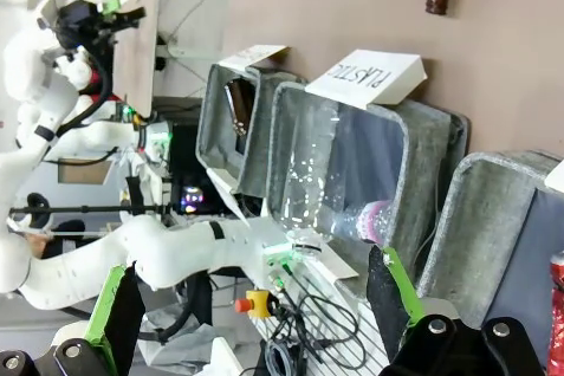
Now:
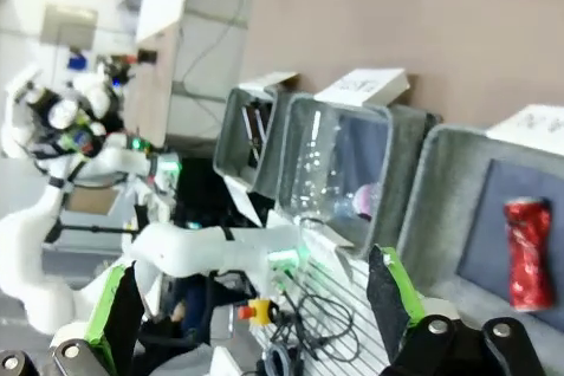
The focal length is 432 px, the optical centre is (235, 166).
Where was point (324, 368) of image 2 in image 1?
[328, 371]
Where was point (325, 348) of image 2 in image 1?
[329, 351]
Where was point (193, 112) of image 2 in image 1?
[182, 72]
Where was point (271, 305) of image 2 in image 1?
[270, 298]
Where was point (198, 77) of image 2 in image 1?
[186, 33]
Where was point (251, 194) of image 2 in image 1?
[236, 195]
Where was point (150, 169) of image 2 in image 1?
[139, 141]
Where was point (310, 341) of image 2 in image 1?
[312, 342]
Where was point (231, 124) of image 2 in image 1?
[213, 104]
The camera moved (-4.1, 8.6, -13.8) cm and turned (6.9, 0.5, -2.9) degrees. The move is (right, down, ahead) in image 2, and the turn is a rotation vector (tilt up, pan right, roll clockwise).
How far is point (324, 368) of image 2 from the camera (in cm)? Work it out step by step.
In image 1: (328, 371)
Lens distortion: too large to triangulate
Estimated depth ≈ 96.8 cm
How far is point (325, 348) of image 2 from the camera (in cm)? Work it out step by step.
In image 1: (329, 351)
Lens distortion: too large to triangulate
Estimated depth ≈ 97.1 cm
